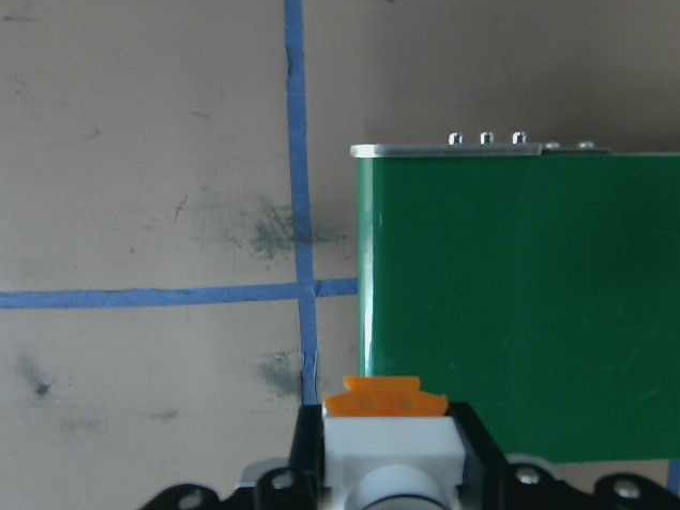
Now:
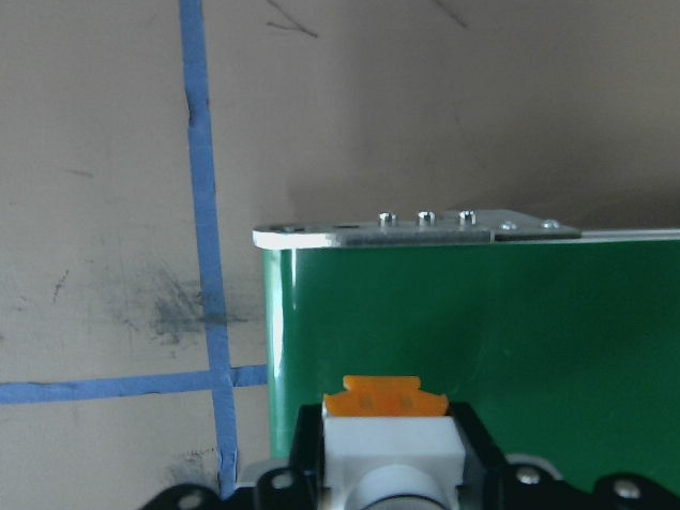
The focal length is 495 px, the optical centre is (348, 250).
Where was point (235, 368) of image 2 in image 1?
[317, 280]
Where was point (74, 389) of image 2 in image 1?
[187, 295]
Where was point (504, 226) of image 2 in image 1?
[549, 145]
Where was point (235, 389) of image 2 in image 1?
[317, 299]
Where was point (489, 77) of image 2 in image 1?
[535, 35]
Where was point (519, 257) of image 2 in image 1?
[562, 168]
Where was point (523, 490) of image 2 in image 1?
on the gripper
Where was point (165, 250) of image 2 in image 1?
[264, 179]
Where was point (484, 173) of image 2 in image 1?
[530, 116]
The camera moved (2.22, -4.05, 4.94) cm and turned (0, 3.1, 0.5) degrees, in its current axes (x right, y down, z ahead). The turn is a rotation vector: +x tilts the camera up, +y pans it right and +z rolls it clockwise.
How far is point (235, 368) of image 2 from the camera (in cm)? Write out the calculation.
In image 1: (317, 280)
Lens distortion: small
Without the rotation = (317, 280) rotated by (0, -3.1, -0.5) degrees = (290, 281)
Parallax in y = 281 − 368 = -87 px
Pixels from centre = 281 − 250 = 31 px
Depth = (focal length × move down − pixels from centre × move ahead) / parallax = (495 × (-4.05) − 31 × 4.94) / (-87) = (-2004.75 − 153.14) / (-87) = -2157.89 / (-87) = 24.8 cm
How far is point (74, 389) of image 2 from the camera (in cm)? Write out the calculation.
In image 1: (187, 295)
Lens distortion: small
Without the rotation = (187, 295) rotated by (0, -3.1, -0.5) degrees = (157, 297)
Parallax in y = 297 − 389 = -92 px
Pixels from centre = 297 − 250 = 47 px
Depth = (focal length × move down − pixels from centre × move ahead) / parallax = (495 × (-4.05) − 47 × 4.94) / (-92) = (-2004.75 − 232.18) / (-92) = -2236.93 / (-92) = 24.3 cm
